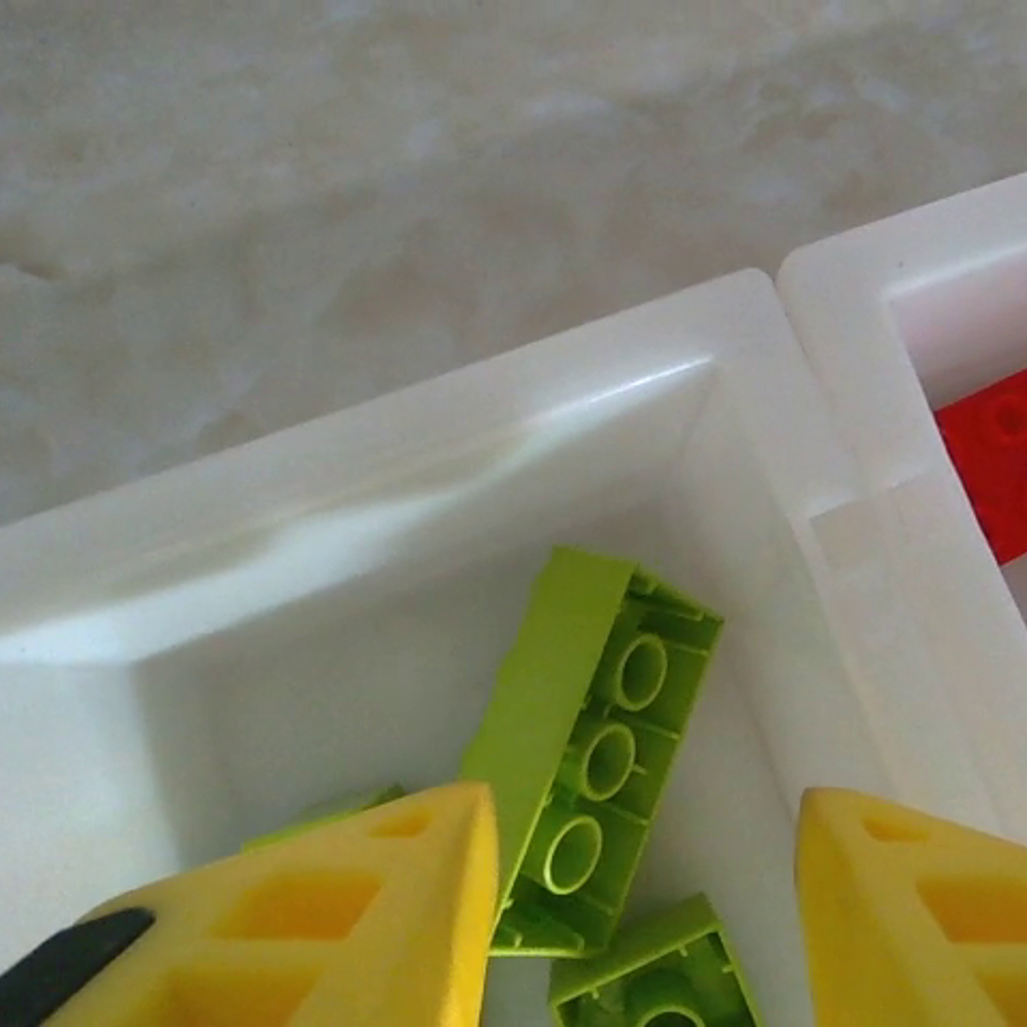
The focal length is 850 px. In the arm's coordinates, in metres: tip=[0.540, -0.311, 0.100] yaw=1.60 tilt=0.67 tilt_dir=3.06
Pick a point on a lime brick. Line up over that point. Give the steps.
Lime brick: at (591, 749)
Going straight down, the gripper lands at: (620, 784)
Gap right in the image: about -0.006 m
Gap up in the image: about 0.006 m
Image right, in the arm's axes = (cos(yaw), sin(yaw)) = (cos(1.60), sin(1.60)) = (-0.029, 1.000)
Image up, in the arm's axes = (-sin(yaw), cos(yaw)) = (-1.000, -0.029)
Move = gap right * image right + gap up * image up = -0.006 * (-0.029, 1.000) + 0.006 * (-1.000, -0.029) = (-0.006, -0.006) m
Goal = tip + move = (0.540, -0.311) + (-0.006, -0.006) = (0.534, -0.317) m
Length of the move = sqrt((-0.006)^2 + (-0.006)^2) = 0.008 m
Lined up before moving (within 0.02 m)? 0.008 < 0.02, so yes
